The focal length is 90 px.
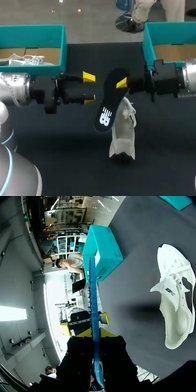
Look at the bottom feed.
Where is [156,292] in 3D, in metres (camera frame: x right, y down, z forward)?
(0.223, -0.009, 0.270)

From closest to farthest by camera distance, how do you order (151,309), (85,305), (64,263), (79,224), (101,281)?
(151,309) < (101,281) < (64,263) < (85,305) < (79,224)

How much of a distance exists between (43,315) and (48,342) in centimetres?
165.7

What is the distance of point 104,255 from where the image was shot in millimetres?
392

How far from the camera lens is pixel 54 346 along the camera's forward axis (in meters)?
3.829

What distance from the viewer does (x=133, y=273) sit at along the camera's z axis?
1.255 feet

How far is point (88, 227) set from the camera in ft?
8.496

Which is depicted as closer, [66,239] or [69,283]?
[66,239]

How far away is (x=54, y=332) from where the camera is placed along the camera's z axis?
404.6 cm

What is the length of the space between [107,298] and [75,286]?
869 millimetres

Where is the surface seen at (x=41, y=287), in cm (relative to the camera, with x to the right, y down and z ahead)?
(-327.8, -39.3, 424.5)

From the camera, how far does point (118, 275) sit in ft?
1.671

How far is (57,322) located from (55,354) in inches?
86.09

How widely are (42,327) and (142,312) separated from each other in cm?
519.1

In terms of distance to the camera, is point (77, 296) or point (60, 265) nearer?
point (60, 265)

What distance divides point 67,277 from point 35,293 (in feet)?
7.203

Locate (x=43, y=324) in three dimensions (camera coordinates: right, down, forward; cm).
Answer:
(-308.5, 172.4, 392.0)

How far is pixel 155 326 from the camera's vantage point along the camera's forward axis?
28.1cm

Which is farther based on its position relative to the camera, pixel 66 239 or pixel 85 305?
pixel 66 239

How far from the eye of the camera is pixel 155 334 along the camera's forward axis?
0.915 ft

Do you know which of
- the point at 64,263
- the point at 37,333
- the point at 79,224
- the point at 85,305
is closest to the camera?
the point at 64,263

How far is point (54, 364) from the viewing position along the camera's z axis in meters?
3.526

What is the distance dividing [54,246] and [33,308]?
3.525 meters
